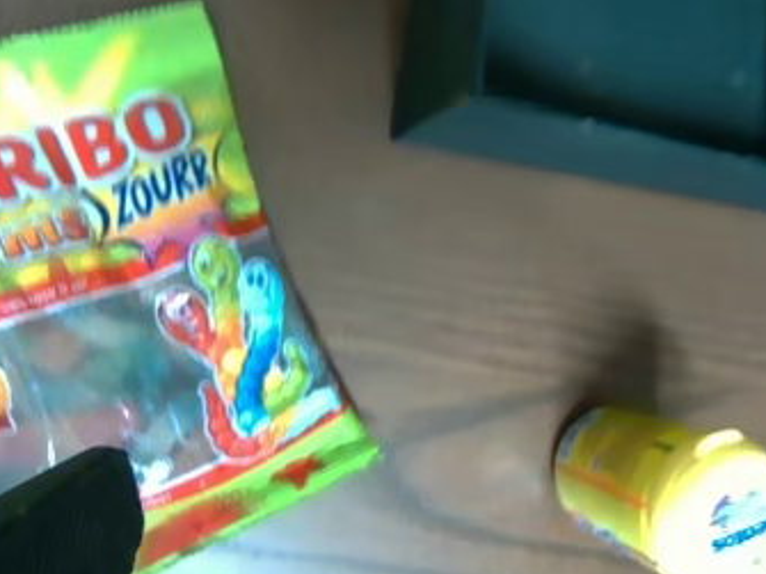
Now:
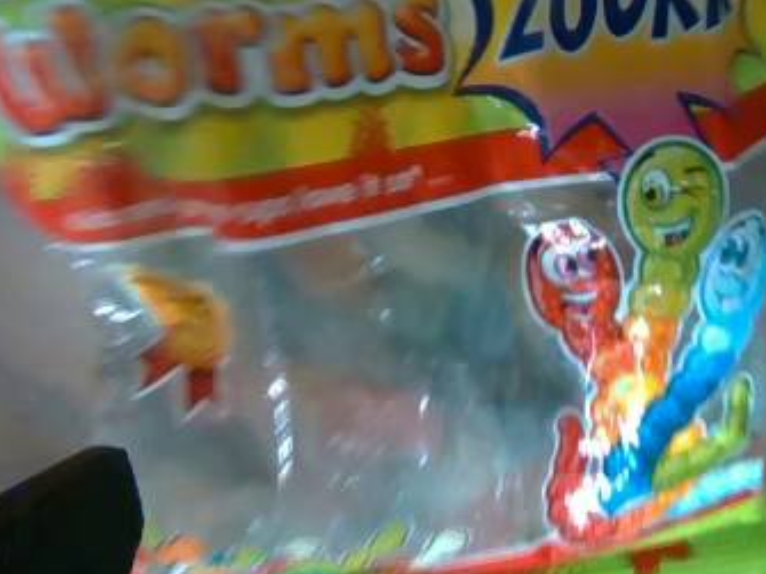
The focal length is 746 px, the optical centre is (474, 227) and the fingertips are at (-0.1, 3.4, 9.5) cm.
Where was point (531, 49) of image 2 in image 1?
[129, 221]
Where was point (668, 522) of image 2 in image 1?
[292, 439]
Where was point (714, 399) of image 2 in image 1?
[278, 353]
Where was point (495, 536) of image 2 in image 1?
[187, 462]
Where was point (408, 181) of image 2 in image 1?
[83, 284]
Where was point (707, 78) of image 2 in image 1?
[210, 210]
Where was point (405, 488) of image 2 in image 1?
[131, 450]
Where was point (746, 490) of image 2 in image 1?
[331, 409]
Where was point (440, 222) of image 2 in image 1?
[107, 306]
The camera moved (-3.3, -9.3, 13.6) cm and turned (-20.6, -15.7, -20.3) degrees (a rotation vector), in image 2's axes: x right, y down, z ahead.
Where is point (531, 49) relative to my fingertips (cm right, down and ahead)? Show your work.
In image 1: (129, 221)
Lens distortion: small
With the camera's turn undone = (129, 221) rotated by (20.6, 15.7, 20.3) degrees = (403, -133)
Parallax in y = -133 − 49 = -182 px
Pixels from centre = -133 − 227 = -360 px
Depth = (focal length × move down − pixels from centre × move ahead) ÷ parallax = (746 × (-9.3) − (-360) × 13.6) ÷ (-182) = (-6937.8 − (-4896)) ÷ (-182) = -2041.8 ÷ (-182) = 11.2 cm
Right of the camera = (x − centre x) × depth ÷ focal length = (531 − 474) × 11.2 ÷ 746 = 0.9 cm
Down from the camera = (y − centre y) × depth ÷ focal length = (49 − 227) × 11.2 ÷ 746 = -2.7 cm
Offset = (right, down, depth) − fingertips = (0.9, -2.7, 11.2) − (-0.1, 3.4, 9.5) = (1.0, -6.1, 1.7) cm
Would closing now pinch that exact spot? no
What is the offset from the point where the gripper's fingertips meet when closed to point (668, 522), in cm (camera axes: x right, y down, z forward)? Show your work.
In image 1: (292, 439)
Lens distortion: small
With the camera's turn undone = (292, 439) rotated by (20.6, 15.7, 20.3) degrees = (488, 130)
Parallax in y = 130 − 522 = -392 px
Pixels from centre = 130 − 227 = -97 px
Depth = (focal length × move down − pixels from centre × move ahead) ÷ parallax = (746 × (-9.3) − (-97) × 13.6) ÷ (-392) = (-6937.8 − (-1319.2)) ÷ (-392) = -5618.6 ÷ (-392) = 14.3 cm
Right of the camera = (x − centre x) × depth ÷ focal length = (668 − 474) × 14.3 ÷ 746 = 3.7 cm
Down from the camera = (y − centre y) × depth ÷ focal length = (522 − 227) × 14.3 ÷ 746 = 5.7 cm
Offset = (right, down, depth) − fingertips = (3.7, 5.7, 14.3) − (-0.1, 3.4, 9.5) = (3.8, 2.3, 4.8) cm
Would closing now pinch that exact spot? no
